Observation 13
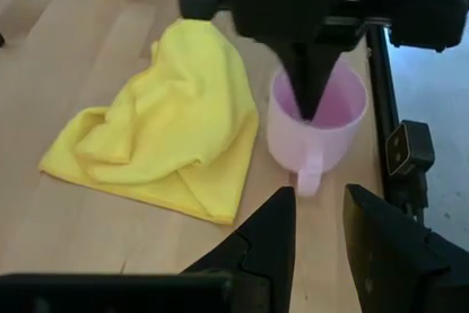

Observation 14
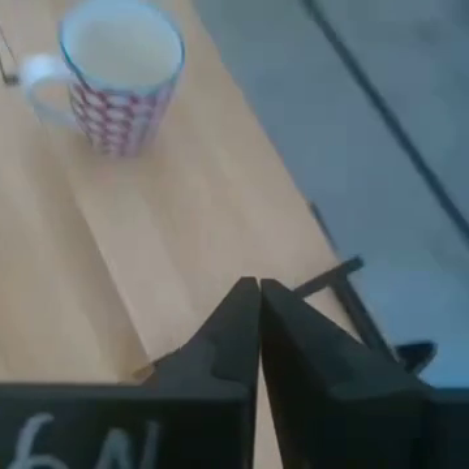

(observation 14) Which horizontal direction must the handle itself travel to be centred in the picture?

Right

